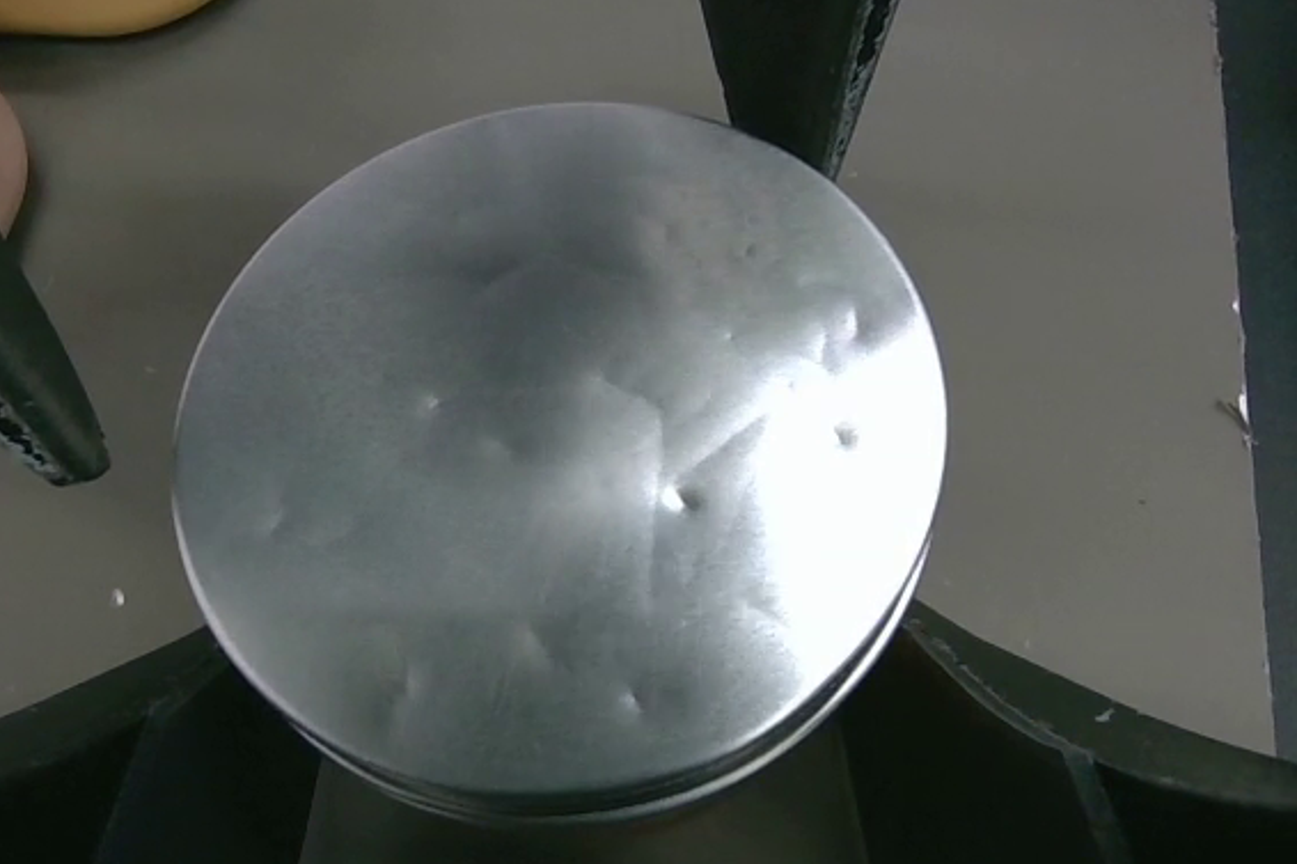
Edge to edge, how wide is the silver disc lid at (x=560, y=425)? Answer in cm. Return JSON. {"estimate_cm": 7.9}
